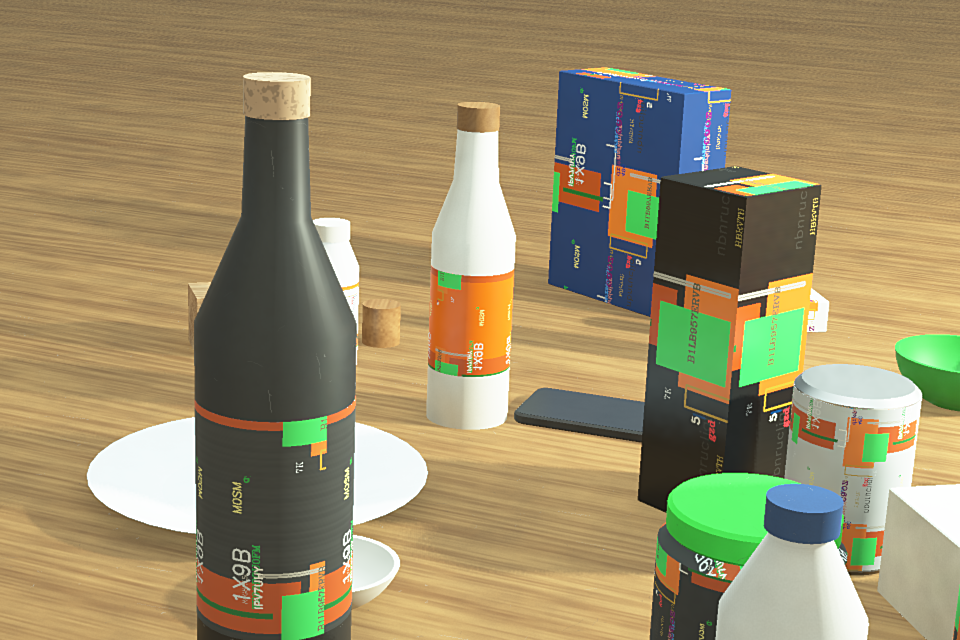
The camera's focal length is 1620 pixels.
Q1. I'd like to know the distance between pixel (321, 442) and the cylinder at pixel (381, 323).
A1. 604mm

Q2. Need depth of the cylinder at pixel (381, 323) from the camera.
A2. 1346mm

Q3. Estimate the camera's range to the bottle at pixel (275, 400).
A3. 729mm

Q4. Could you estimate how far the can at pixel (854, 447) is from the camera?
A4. 928mm

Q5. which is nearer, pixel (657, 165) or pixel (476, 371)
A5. pixel (476, 371)

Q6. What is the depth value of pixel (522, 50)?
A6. 3428mm

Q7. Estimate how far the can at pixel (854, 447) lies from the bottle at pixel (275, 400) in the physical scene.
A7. 368mm

